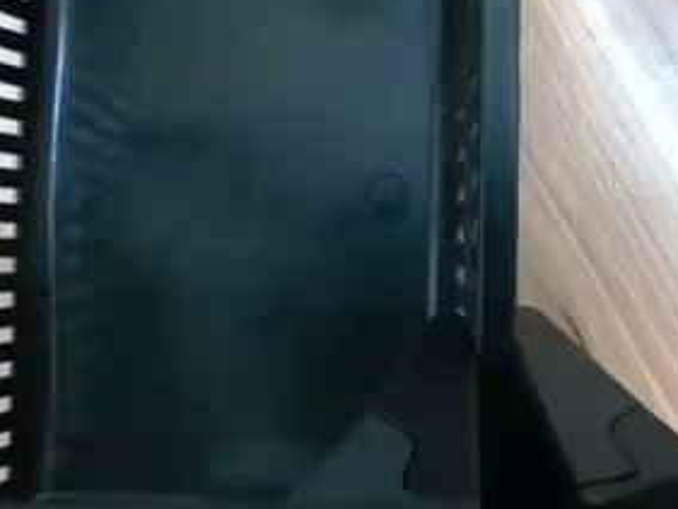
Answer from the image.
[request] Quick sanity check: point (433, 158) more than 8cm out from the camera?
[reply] Yes
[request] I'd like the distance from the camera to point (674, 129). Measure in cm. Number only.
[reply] 14.1
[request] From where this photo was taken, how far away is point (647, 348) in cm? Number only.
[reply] 14.2
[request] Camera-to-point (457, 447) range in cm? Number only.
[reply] 6.8
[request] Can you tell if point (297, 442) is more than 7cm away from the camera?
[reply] Yes
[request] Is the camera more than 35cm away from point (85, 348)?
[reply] No
